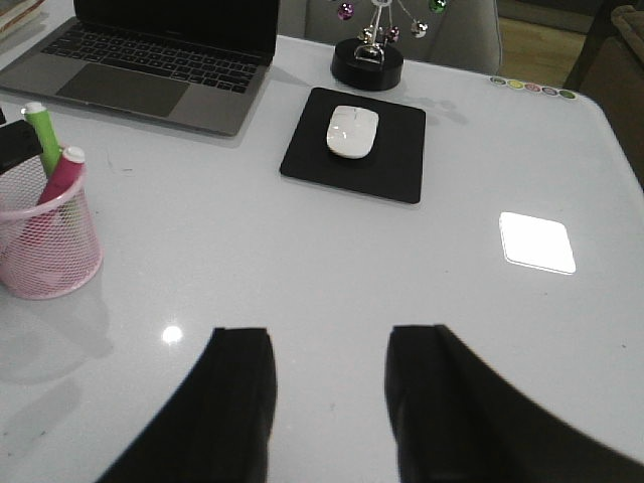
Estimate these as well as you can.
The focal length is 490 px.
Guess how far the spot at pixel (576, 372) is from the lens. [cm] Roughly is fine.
Maybe 43 cm.
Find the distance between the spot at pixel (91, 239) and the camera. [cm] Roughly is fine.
About 42 cm from the camera.
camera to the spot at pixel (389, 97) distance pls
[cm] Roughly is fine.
Maybe 72 cm.
